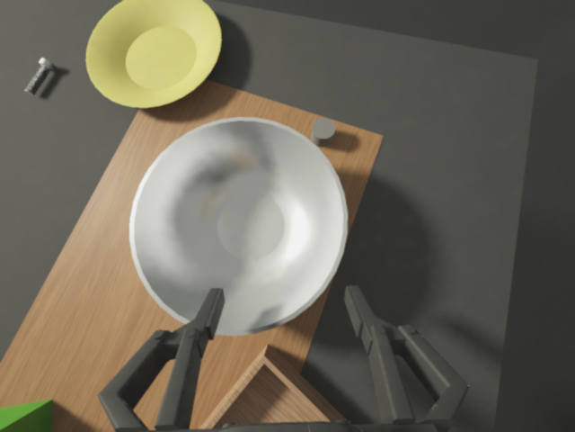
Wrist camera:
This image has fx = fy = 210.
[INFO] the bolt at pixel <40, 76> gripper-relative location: left: 26.5 centimetres; up: 14.5 centimetres; forward: 17.7 centimetres
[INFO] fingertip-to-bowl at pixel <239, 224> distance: 8.4 centimetres
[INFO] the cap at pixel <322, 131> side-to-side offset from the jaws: right: 3.6 centimetres
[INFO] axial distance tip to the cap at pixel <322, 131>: 10.4 centimetres
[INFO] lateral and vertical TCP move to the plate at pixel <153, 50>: left: 14.3 centimetres; up: 17.1 centimetres
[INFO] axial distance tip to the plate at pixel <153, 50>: 18.8 centimetres
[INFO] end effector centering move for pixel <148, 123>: left: 14.2 centimetres; up: 9.8 centimetres
